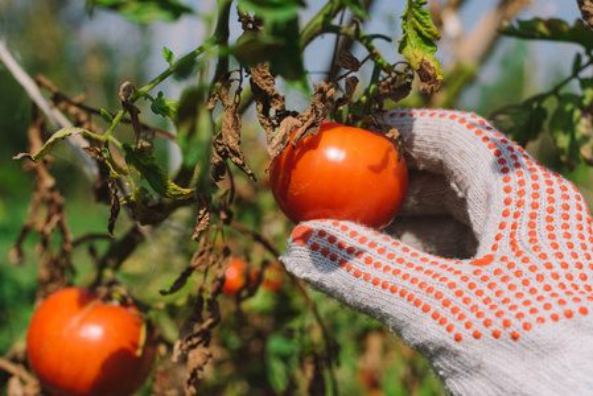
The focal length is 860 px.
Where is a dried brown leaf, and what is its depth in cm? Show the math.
Location: (229, 136)
Edges: (223, 176), (227, 75)
Apparent size = sqrt((227 - 223)^2 + (176 - 75)^2) = 101 px
Physical size: about 4.8 cm
Distance = focal length * physical size / apparent size = 860 * 4.8 / 101 = 40.9 cm
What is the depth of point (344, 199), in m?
0.450
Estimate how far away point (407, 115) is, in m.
0.515
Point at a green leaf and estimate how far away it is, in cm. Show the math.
Location: (50, 144)
Edges: (13, 159), (81, 128)
Apparent size = sqrt((81 - 13)^2 + (159 - 128)^2) = 75 px
Physical size: about 3.5 cm
Distance = focal length * physical size / apparent size = 860 * 3.5 / 75 = 40.1 cm
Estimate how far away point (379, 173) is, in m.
0.449
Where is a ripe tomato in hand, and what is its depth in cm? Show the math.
Location: (341, 177)
Edges: (270, 176), (407, 178)
Apparent size = sqrt((407 - 270)^2 + (178 - 176)^2) = 137 px
Physical size: about 7.2 cm
Distance = focal length * physical size / apparent size = 860 * 7.2 / 137 = 45.2 cm
